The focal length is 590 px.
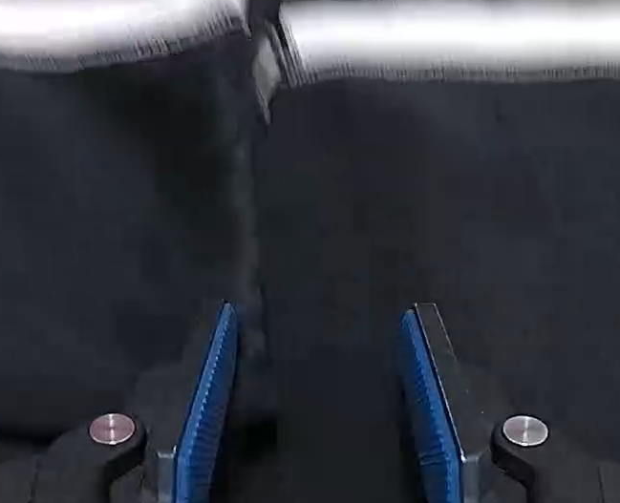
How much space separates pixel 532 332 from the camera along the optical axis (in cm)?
15.4

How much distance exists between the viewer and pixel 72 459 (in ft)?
0.242

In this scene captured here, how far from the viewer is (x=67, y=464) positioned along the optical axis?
0.238ft

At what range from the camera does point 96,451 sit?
0.075 m

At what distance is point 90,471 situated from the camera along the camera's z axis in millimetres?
72

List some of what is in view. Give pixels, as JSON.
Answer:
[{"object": "white-striped waistband", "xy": [547, 30]}]

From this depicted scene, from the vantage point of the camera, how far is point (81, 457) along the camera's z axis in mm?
74

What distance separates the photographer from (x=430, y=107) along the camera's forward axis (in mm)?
219
